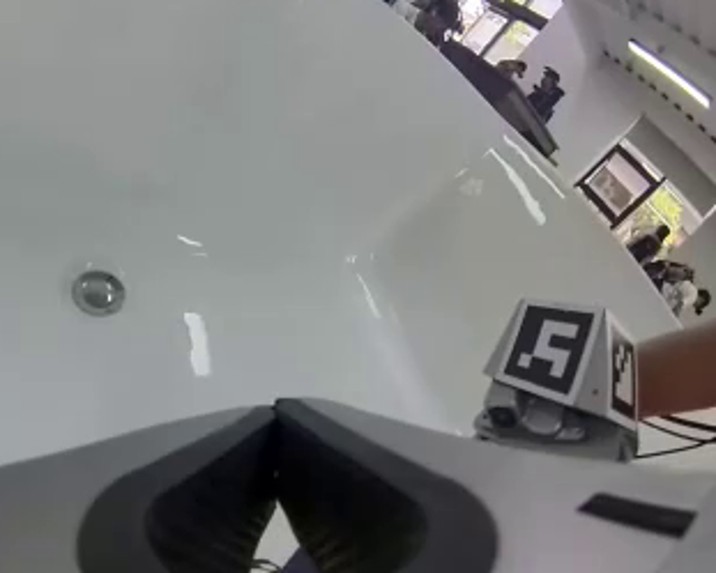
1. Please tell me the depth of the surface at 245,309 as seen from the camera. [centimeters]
Its depth is about 53.7 cm.
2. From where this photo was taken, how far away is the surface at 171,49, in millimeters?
Somewhere near 284 mm.
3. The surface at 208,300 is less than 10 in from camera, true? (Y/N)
N.
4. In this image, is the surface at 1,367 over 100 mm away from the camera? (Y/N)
Y.
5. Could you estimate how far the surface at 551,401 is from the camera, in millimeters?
It's roughly 217 mm from the lens.
